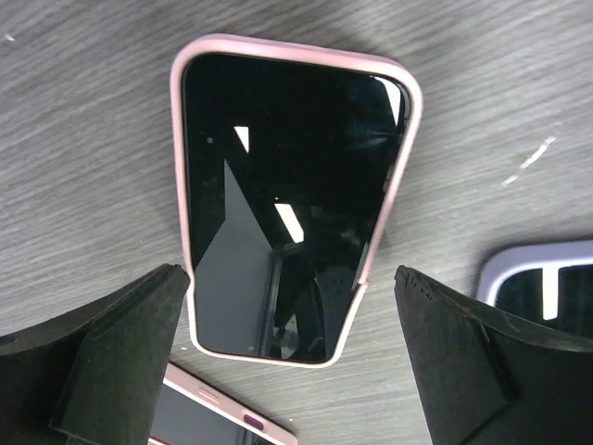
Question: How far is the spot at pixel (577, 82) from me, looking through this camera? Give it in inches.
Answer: ~4 in.

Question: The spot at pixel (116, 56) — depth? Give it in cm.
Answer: ~11 cm.

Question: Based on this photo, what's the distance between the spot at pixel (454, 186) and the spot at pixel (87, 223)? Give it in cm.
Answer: ~15 cm.

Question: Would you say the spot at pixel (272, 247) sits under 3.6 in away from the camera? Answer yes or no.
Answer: No.

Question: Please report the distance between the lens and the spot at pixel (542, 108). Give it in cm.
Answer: ~12 cm.

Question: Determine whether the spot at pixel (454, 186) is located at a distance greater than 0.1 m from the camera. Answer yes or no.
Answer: Yes.

